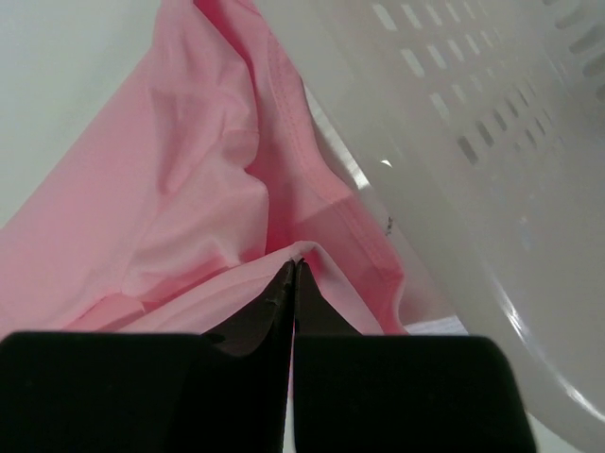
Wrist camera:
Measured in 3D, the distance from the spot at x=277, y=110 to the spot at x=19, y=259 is 315 millimeters.
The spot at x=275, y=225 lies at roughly 200 millimeters from the camera.
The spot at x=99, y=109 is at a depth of 238 millimeters.
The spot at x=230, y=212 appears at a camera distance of 195 millimeters.
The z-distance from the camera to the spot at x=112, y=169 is 246 millimeters.
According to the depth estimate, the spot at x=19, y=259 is 342 millimeters from the camera.
